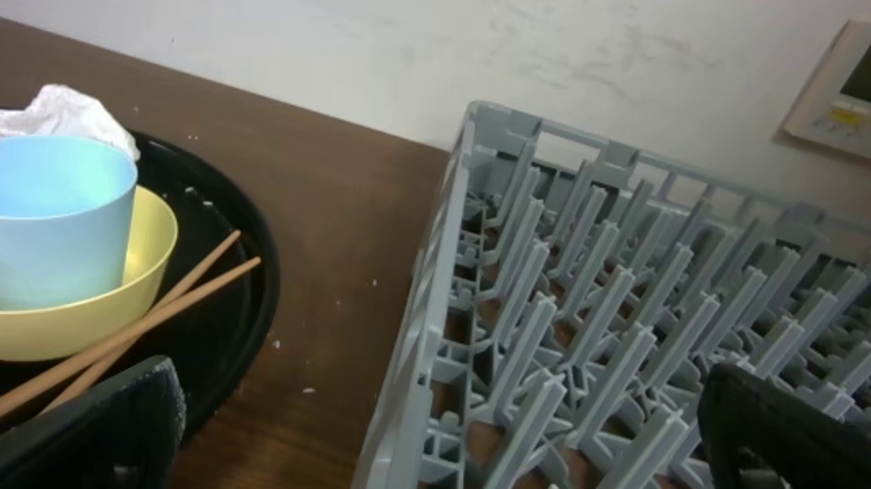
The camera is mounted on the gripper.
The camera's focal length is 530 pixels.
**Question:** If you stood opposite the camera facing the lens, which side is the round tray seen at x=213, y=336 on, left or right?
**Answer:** right

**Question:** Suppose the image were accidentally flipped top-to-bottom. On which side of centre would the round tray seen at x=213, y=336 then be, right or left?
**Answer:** left

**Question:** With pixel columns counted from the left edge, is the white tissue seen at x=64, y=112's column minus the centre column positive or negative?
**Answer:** negative

